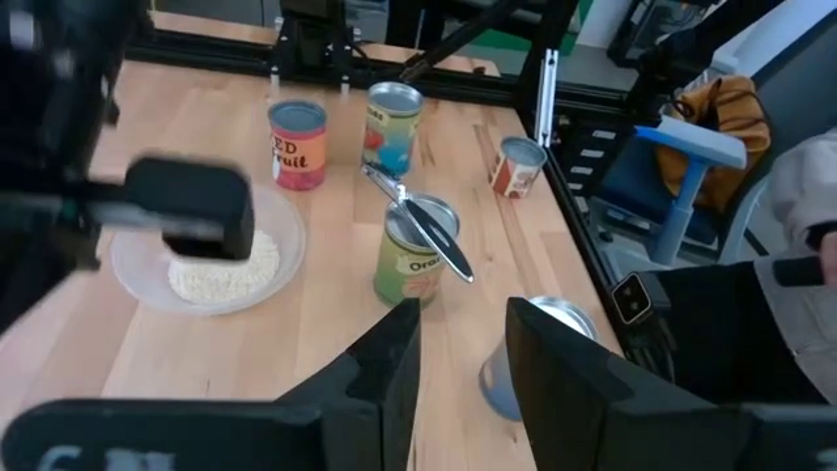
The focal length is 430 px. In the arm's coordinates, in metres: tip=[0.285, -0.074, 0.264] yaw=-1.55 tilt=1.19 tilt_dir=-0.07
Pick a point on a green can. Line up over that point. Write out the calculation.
Green can: at (412, 251)
Spot straight below the gripper: below the image
Gap right in the image ≈ 0.017 m
Gap up in the image ≈ 0.191 m
Image right, in the arm's axes = (cos(yaw), sin(yaw)) = (cos(-1.55), sin(-1.55)) = (0.021, -1.000)
Image up, in the arm's axes = (-sin(yaw), cos(yaw)) = (1.000, 0.021)
Move = gap right × image right + gap up × image up = 0.017 × (0.021, -1.000) + 0.191 × (1.000, 0.021) = (0.191, -0.013) m
Goal = tip + move = (0.285, -0.074) + (0.191, -0.013) = (0.476, -0.087) m
Distance to move = √(0.191² + (-0.013)²) = 0.191 m
Lined up to begin with (within 0.02 m)? 0.191 ≥ 0.02, so no
